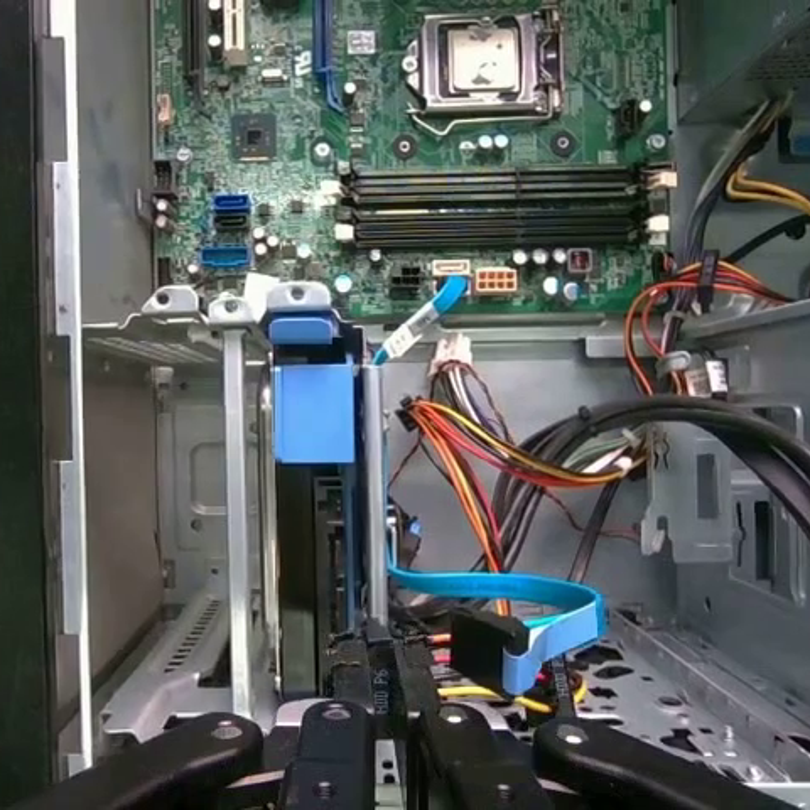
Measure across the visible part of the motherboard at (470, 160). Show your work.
Actual size ≈ 24.6 cm
Edge pixels: (156, 160), (669, 160)
Size in pixels = 669 - 156 = 513 px
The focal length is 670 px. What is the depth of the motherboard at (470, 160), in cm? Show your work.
Distance = focal length * actual size / size in pixels = 670 * 24.6 / 513 = 32.1 cm
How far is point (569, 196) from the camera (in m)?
0.315
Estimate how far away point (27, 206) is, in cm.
16.7
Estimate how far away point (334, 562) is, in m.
0.186
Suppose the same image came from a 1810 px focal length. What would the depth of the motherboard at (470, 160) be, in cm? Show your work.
Distance = focal length * actual size / size in pixels = 1810 * 24.6 / 513 = 86.8 cm
